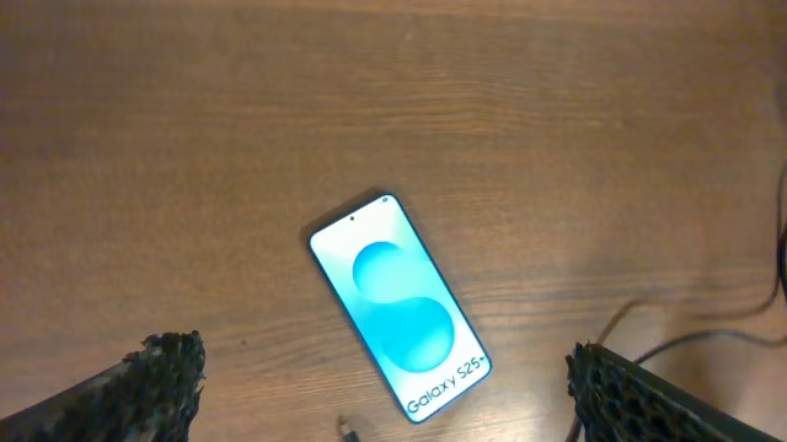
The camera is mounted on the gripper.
distance, fingertips to the phone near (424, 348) ... 206 millimetres
